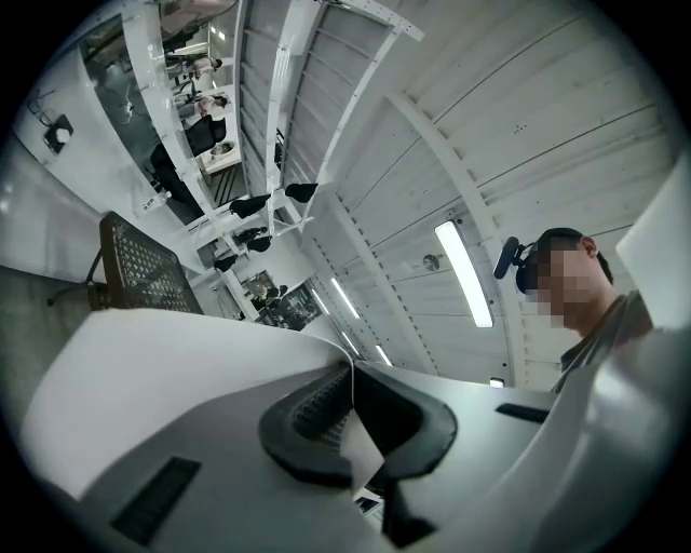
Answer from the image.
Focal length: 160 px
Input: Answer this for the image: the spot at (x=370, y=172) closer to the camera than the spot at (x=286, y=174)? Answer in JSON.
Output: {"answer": false}
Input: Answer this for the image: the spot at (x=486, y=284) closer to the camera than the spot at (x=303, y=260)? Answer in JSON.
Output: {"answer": true}
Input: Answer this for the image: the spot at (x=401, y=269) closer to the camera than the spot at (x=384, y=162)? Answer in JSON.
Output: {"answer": false}
